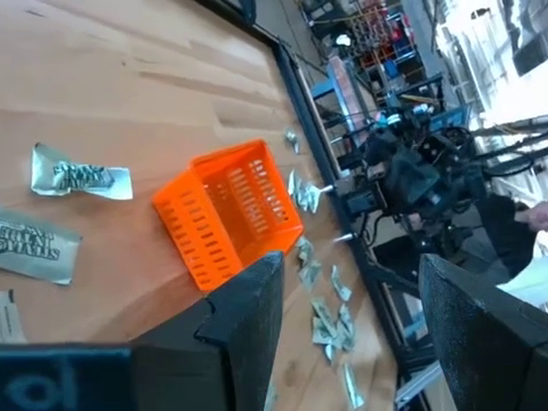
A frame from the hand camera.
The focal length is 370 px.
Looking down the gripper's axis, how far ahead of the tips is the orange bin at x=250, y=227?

Roughly 0.290 m

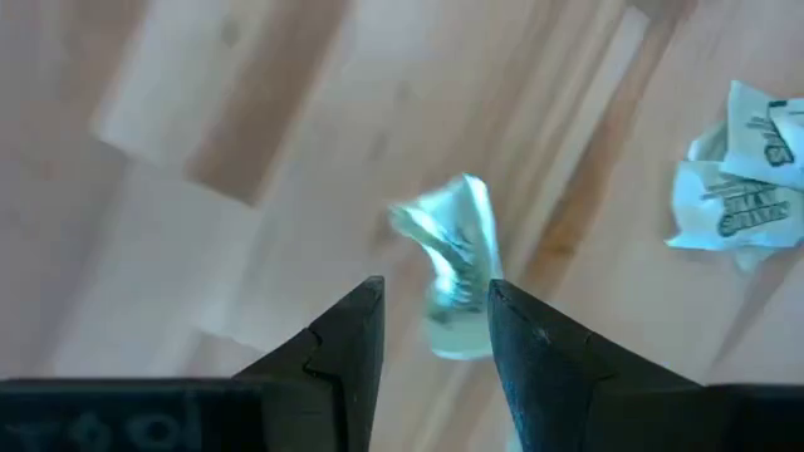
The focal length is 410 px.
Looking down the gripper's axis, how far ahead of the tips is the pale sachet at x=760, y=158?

Roughly 0.057 m

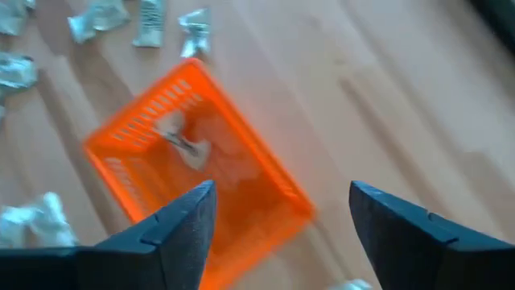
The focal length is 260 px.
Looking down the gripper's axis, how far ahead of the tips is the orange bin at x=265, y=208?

Roughly 0.107 m

